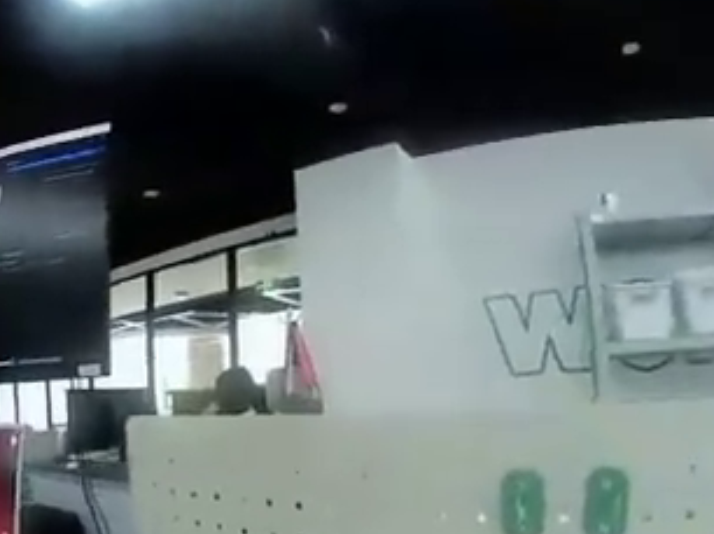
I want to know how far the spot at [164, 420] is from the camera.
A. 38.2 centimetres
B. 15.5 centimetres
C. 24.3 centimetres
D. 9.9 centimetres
A
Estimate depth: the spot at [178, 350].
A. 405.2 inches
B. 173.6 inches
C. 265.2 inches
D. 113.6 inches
B
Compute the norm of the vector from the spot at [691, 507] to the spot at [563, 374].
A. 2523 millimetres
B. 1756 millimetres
A
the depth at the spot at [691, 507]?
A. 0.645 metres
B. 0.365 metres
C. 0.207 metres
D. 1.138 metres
C
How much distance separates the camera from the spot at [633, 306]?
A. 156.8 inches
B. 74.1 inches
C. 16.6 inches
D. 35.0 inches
B
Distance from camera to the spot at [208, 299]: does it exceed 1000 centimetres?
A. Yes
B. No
B
